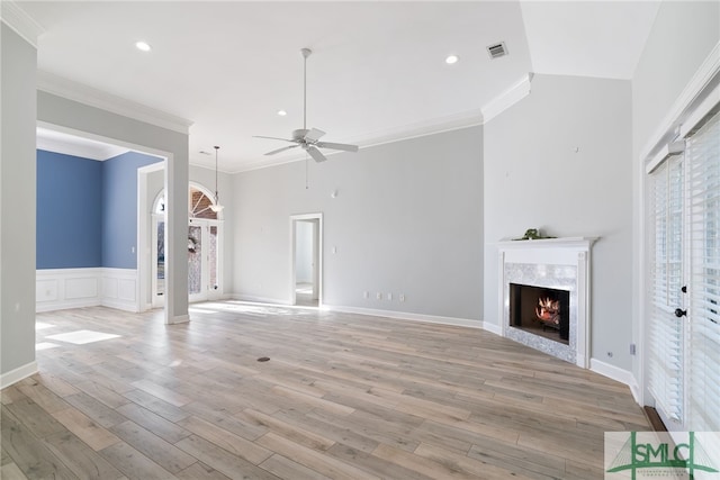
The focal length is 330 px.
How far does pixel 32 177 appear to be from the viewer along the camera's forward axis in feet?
10.6

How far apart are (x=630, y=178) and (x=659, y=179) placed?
0.74 m

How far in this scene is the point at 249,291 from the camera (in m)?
8.40

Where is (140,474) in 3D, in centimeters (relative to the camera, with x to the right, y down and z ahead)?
(-121, 129, 180)

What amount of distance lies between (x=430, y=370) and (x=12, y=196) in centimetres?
432

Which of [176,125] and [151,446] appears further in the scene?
[176,125]

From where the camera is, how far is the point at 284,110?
514cm

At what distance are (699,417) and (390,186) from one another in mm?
5054

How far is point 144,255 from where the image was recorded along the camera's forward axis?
6688 mm

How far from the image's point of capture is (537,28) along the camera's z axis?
119 inches

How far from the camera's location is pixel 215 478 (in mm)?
1771

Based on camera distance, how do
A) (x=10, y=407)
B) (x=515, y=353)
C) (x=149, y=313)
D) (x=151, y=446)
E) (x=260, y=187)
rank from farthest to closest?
(x=260, y=187)
(x=149, y=313)
(x=515, y=353)
(x=10, y=407)
(x=151, y=446)

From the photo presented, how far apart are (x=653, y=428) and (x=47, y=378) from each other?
5.12 metres

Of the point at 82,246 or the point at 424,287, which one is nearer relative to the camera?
the point at 424,287

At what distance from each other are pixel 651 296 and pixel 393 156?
4.46 m

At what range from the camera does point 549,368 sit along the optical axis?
348 cm

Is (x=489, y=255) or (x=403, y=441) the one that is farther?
(x=489, y=255)

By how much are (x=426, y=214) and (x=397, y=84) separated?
7.39 feet

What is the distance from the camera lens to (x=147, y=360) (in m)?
3.69

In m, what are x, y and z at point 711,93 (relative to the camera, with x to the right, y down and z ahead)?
(1.59, -0.66, 1.48)

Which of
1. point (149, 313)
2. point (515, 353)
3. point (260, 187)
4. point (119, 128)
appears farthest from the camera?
point (260, 187)

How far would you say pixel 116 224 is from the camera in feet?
23.4

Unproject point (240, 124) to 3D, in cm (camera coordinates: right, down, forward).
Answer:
(-210, -203, 573)
